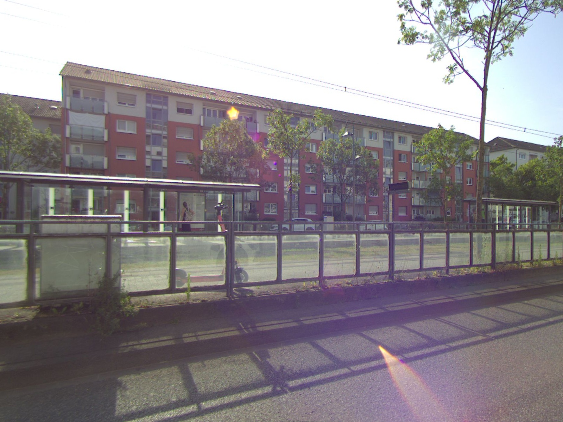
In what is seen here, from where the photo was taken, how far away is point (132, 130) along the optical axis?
36811 mm

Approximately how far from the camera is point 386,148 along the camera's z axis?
52853 mm

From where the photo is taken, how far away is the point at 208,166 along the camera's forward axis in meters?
30.3

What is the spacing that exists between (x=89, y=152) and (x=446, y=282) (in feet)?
124

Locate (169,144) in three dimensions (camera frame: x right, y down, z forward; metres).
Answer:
(-11.99, -6.85, 38.25)

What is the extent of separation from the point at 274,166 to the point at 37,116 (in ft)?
83.4

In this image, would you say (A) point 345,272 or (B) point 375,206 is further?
(B) point 375,206

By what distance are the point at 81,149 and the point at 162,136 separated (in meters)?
7.98

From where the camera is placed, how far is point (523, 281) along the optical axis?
6551 mm

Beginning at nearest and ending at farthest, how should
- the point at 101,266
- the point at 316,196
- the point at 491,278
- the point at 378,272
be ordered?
the point at 101,266 < the point at 378,272 < the point at 491,278 < the point at 316,196

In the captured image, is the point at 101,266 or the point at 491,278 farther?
the point at 491,278

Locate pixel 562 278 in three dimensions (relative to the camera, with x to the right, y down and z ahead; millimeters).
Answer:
(5955, 1377, 6926)

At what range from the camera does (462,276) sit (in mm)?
6432

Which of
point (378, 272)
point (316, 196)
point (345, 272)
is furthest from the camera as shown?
point (316, 196)

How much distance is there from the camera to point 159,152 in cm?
3799

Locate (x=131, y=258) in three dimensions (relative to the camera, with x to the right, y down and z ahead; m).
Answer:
(-1.73, 0.53, 4.16)

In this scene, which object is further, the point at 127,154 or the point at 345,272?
the point at 127,154

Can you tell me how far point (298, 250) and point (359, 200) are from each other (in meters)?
38.0

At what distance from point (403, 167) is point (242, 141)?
32.5m

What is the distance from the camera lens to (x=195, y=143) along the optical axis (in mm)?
39416

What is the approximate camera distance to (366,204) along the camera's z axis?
49.4 metres

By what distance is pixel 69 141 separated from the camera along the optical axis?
117ft

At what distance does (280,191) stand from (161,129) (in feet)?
49.4
